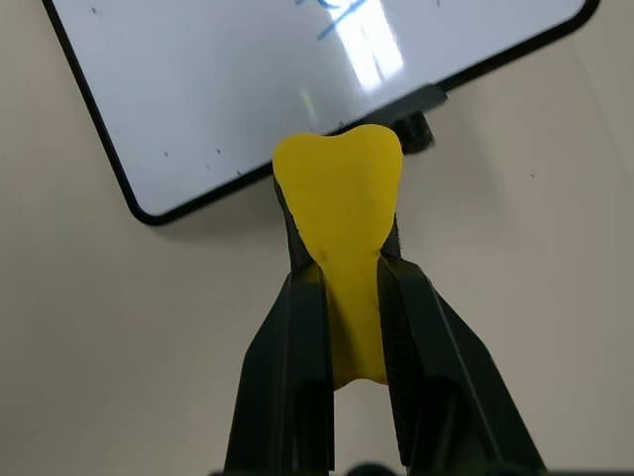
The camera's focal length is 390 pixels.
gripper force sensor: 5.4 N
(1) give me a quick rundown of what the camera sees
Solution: Two dark gripper fingers are holding a soft-looking yellow piece in front of a pale wall. Behind it is a tilted whiteboard with a black border, some blue marks near the top of the view and a bright light reflection. A small black fitting sits at the board's edge.
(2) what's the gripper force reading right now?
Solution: The gripper force reads 5.4 N.
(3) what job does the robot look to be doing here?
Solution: It looks like it's about to wipe marks off a whiteboard, or has just been doing so.
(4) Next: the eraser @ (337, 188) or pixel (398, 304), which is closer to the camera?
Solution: Pixel (398, 304) sits closer.
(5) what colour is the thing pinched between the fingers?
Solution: It's yellow.
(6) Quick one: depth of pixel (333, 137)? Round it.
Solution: Around 4 inches.
